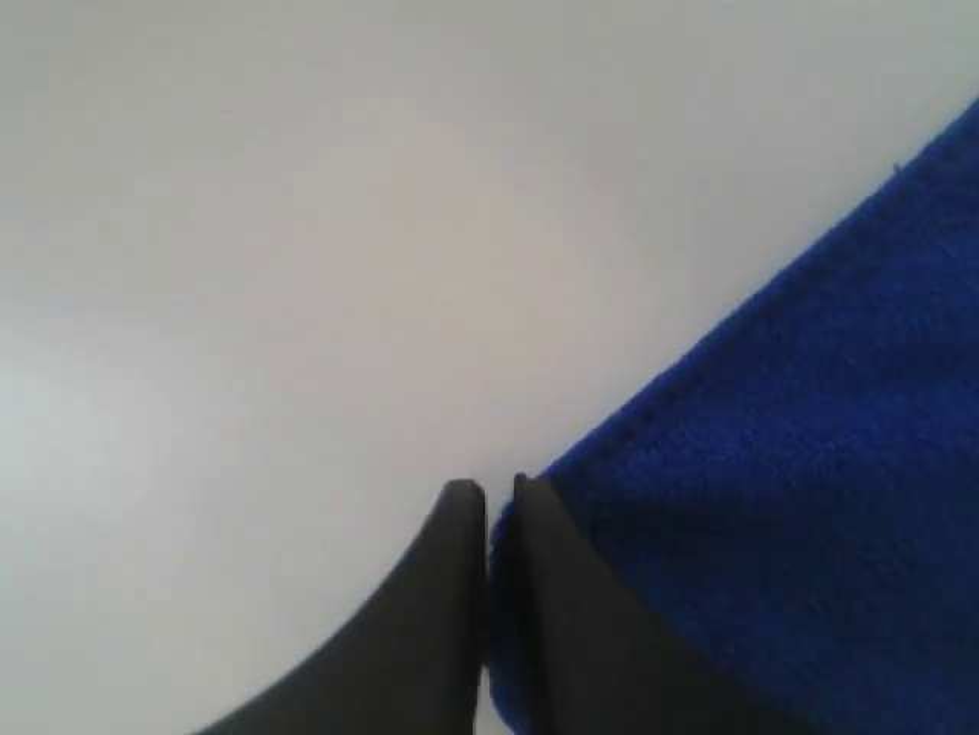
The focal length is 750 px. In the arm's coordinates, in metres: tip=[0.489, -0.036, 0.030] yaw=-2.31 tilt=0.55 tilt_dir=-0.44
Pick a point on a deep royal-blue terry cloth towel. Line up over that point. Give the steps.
Deep royal-blue terry cloth towel: at (780, 493)
Where the gripper would land: (512, 526)
Offset right in the image ~ 0.044 m
Offset up in the image ~ 0.006 m
Image right, in the arm's axes = (cos(yaw), sin(yaw)) = (cos(-2.31), sin(-2.31)) = (-0.674, -0.739)
Image up, in the arm's axes = (-sin(yaw), cos(yaw)) = (0.739, -0.674)
Move = offset right * image right + offset up * image up = 0.044 * (-0.674, -0.739) + 0.006 * (0.739, -0.674) = (-0.025, -0.037) m
New position = tip + move = (0.489, -0.036) + (-0.025, -0.037) = (0.464, -0.073) m
Distance to move = sqrt((-0.025)**2 + (-0.037)**2) = 0.045 m
Lined up to begin with (within 0.02 m)? 0.045 >= 0.02, so no
